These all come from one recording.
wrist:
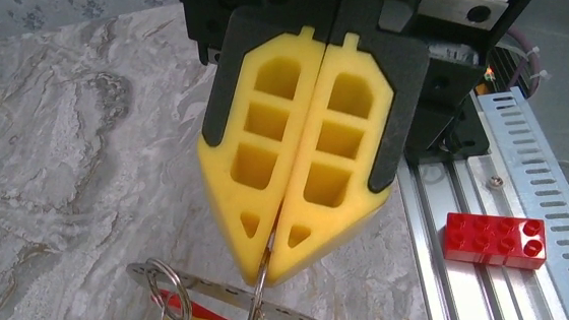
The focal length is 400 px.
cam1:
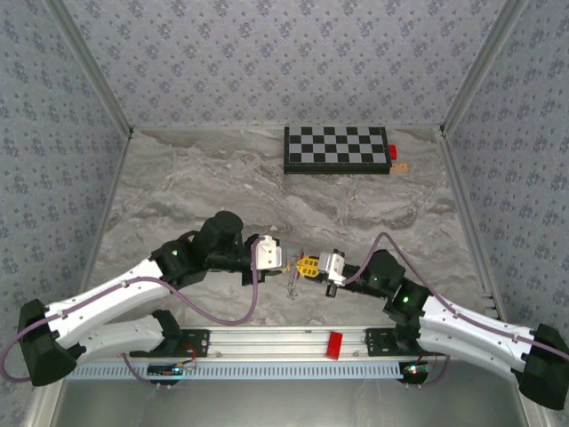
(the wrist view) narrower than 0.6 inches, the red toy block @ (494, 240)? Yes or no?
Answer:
No
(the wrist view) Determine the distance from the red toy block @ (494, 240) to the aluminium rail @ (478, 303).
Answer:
1.9 inches
